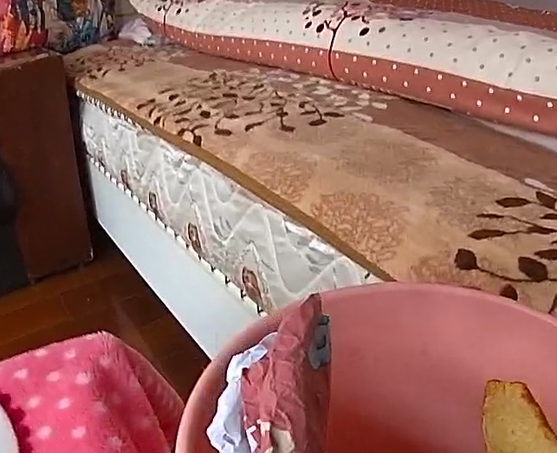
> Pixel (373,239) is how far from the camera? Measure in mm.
424 mm, roughly.
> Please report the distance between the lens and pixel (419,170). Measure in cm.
48.7 cm or so.
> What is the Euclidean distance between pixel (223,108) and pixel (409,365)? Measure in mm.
About 503 mm, straight-line.
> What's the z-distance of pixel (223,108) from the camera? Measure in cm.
Estimated at 70.8 cm.
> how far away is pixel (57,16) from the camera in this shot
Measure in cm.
Somewhere near 137.8 cm.
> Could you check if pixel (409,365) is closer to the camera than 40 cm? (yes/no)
yes
